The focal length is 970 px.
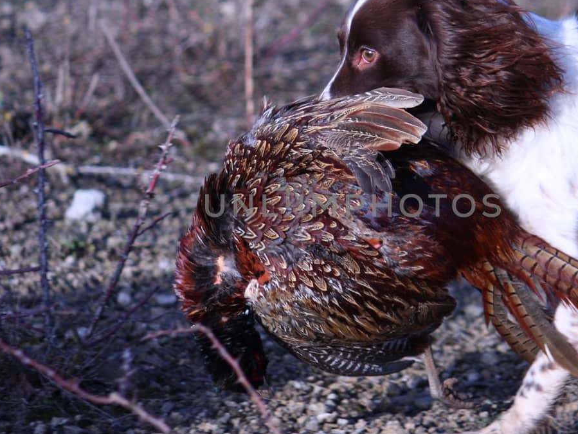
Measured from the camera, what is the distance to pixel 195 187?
14.7 ft

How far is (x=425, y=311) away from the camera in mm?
2770

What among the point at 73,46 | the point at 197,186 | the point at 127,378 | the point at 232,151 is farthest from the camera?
the point at 73,46

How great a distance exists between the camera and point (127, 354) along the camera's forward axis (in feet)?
8.06

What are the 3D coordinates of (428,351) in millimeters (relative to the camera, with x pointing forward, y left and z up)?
(3022, -439, -422)

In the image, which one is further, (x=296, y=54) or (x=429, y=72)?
(x=296, y=54)

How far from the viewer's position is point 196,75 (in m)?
5.48

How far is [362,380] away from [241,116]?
210 cm

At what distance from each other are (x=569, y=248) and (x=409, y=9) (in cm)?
84

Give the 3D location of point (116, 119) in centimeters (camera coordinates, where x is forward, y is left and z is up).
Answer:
(492, 86, 49)

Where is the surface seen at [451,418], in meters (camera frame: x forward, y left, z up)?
(3.17, -0.54, -0.67)

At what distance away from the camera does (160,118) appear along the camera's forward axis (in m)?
4.69

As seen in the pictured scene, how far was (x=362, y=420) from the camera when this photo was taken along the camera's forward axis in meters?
3.14

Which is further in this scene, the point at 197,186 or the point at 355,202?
the point at 197,186

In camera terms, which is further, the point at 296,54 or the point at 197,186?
the point at 296,54

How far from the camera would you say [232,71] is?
548 centimetres

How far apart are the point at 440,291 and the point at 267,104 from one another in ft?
2.61

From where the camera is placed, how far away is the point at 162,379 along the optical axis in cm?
327

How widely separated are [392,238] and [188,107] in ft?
9.09

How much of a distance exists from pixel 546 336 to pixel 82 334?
1.57 metres

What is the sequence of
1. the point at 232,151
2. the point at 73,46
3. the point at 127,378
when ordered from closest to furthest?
the point at 127,378
the point at 232,151
the point at 73,46

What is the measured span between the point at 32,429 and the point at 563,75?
6.18 feet

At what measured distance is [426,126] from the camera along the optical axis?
2.64 metres
